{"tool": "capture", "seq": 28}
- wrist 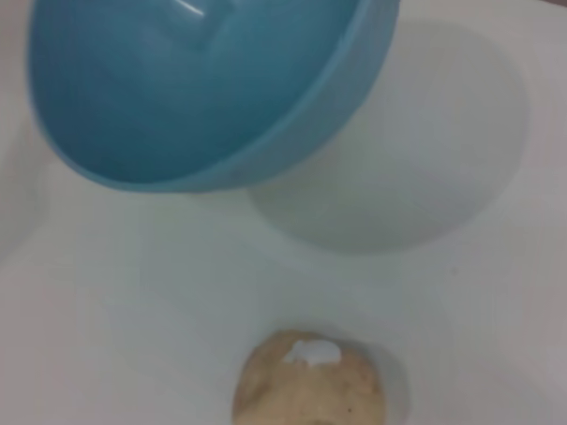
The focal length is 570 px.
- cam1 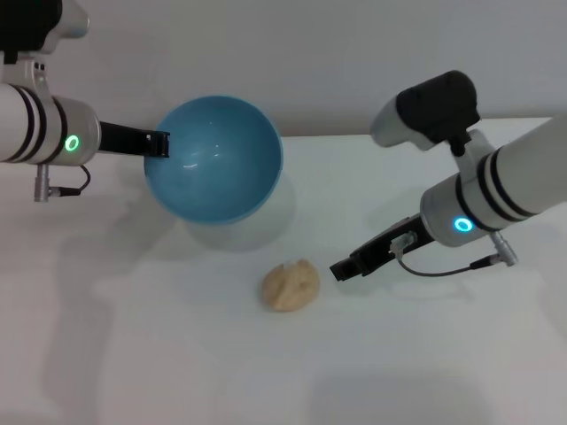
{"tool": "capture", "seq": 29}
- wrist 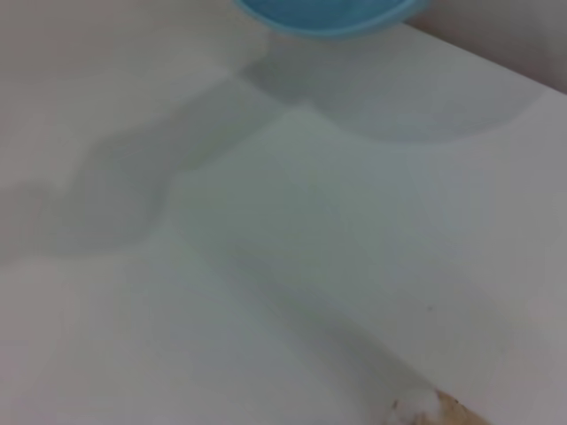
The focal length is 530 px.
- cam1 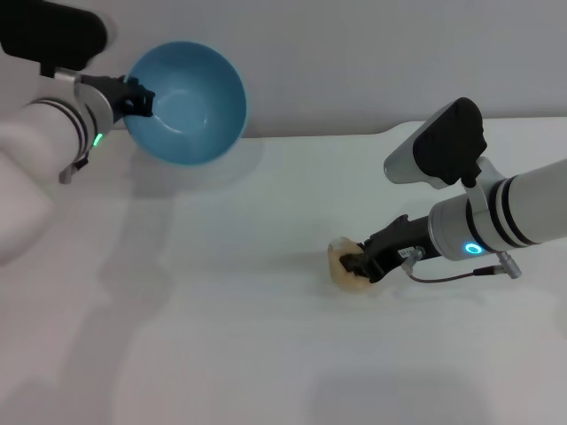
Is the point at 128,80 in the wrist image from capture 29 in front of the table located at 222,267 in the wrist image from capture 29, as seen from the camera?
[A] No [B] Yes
A
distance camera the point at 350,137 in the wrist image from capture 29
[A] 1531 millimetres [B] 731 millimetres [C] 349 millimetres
C
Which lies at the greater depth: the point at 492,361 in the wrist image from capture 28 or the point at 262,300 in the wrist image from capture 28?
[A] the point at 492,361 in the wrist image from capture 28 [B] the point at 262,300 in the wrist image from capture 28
B
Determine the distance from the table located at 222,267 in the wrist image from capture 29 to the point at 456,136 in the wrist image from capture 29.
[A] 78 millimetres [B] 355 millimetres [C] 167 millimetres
C
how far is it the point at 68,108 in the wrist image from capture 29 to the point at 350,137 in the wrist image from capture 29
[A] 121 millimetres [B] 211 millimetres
B
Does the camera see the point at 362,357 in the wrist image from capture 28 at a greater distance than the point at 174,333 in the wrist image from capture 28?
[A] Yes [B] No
B
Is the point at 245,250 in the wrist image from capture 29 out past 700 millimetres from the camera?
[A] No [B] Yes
A
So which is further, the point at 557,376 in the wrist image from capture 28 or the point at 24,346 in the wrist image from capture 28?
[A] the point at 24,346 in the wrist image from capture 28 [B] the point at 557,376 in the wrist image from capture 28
A
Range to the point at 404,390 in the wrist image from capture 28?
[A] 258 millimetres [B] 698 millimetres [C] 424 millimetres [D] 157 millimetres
A
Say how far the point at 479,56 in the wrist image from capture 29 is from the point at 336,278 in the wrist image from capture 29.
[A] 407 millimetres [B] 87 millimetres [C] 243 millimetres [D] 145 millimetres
C
